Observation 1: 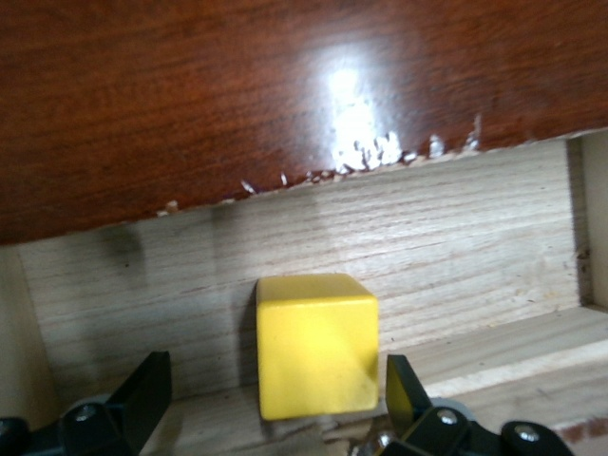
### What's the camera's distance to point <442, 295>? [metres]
Approx. 0.202 metres

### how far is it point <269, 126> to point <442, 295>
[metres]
Approx. 0.147 metres

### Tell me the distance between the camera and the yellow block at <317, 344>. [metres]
Approx. 0.147 metres

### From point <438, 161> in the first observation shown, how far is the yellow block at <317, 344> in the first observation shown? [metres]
Approx. 0.084 metres

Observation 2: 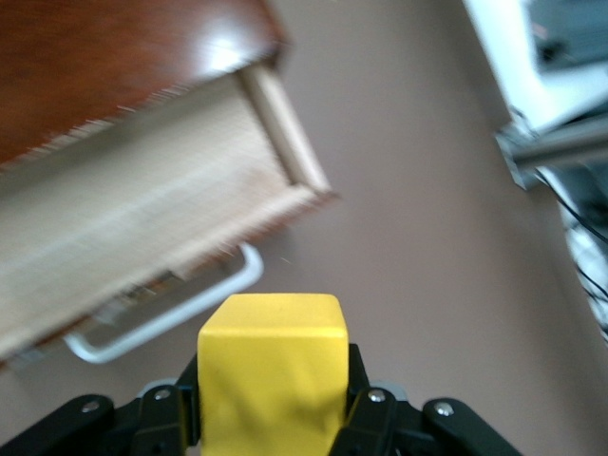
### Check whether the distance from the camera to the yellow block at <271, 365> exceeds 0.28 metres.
No

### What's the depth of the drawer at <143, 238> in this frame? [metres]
Approx. 0.326 metres

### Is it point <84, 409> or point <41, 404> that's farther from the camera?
Point <41, 404>

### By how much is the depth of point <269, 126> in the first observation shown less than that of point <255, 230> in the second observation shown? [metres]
0.198 metres

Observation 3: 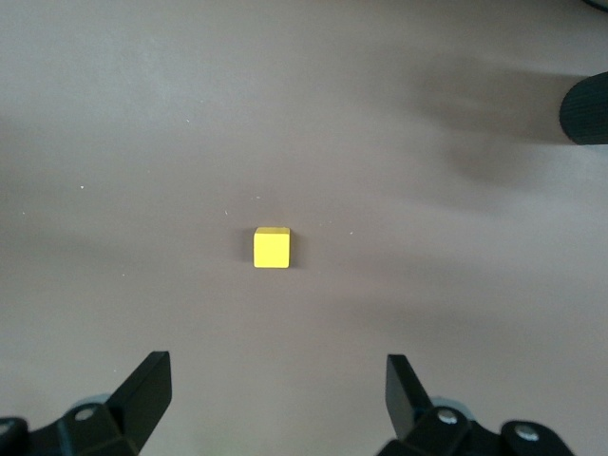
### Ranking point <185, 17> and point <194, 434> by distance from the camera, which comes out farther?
Point <194, 434>

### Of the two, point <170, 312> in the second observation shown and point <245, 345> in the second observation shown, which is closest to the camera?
Point <245, 345> in the second observation shown

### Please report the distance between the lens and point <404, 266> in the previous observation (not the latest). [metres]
Approx. 0.516 metres

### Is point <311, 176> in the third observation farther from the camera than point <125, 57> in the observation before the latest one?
Yes

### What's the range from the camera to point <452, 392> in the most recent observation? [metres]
Approx. 0.615 metres

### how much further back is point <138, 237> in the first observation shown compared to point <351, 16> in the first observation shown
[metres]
Approx. 0.076 metres

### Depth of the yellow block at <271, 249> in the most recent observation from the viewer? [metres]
Approx. 0.515 metres

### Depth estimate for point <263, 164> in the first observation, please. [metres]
Approx. 0.101 metres

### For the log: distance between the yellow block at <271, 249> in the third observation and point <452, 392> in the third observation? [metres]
Approx. 0.399 metres

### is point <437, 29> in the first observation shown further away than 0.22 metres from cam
No

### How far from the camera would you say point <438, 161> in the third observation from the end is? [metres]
Approx. 0.109 metres

